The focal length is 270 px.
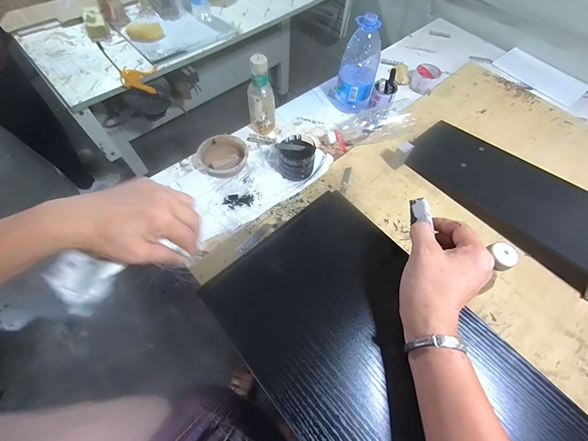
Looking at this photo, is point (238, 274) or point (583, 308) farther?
point (583, 308)

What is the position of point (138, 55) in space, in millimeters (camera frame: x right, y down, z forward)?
(-572, -605, 989)

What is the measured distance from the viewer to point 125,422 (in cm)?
23.4

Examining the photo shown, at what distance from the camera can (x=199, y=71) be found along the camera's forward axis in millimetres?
1477

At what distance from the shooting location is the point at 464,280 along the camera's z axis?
0.242 metres

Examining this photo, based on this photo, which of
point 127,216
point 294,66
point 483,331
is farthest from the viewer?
point 294,66

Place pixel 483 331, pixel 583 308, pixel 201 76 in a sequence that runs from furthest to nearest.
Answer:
pixel 201 76, pixel 583 308, pixel 483 331

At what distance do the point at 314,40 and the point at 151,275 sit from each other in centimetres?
171.3

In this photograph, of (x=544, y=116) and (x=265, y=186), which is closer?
(x=265, y=186)

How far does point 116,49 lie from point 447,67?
3.995 ft

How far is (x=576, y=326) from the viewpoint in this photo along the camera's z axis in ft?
1.882

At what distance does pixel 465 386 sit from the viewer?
0.672 feet

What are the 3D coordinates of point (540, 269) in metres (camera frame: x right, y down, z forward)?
(0.579, 0.115, 0.634)

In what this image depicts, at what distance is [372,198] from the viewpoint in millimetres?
695

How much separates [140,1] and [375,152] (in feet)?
3.679

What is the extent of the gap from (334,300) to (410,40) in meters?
1.214

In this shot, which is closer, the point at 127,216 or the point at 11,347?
the point at 127,216

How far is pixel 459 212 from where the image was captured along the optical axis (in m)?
0.682

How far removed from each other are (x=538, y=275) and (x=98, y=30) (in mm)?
1579

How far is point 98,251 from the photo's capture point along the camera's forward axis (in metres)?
0.251

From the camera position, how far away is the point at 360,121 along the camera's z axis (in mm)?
740

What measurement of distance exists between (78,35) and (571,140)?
5.738 feet

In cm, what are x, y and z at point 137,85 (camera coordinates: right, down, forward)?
(-52.8, -45.5, 90.6)
